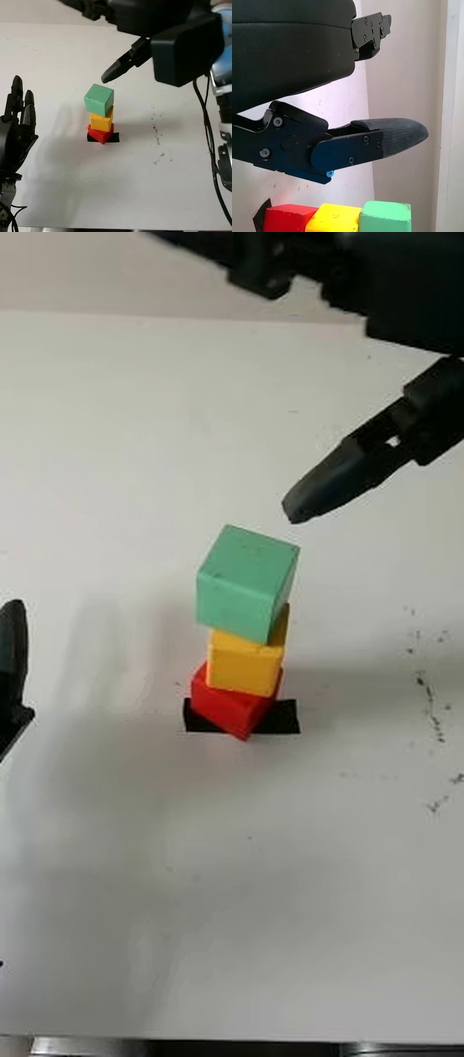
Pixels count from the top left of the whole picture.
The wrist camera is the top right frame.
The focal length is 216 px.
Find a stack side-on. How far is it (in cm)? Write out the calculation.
Position in the image: (332, 229)
Edge pixels: (263, 227), (410, 227)
Span in the image = 410 - 263 = 147 px
Real span ≈ 13.4 cm
Depth = focal length · real span / span in the image = 216 · 13.4 / 147 = 19.7 cm
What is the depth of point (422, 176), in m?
0.610
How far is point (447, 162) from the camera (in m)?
0.545
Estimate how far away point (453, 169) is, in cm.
72.3
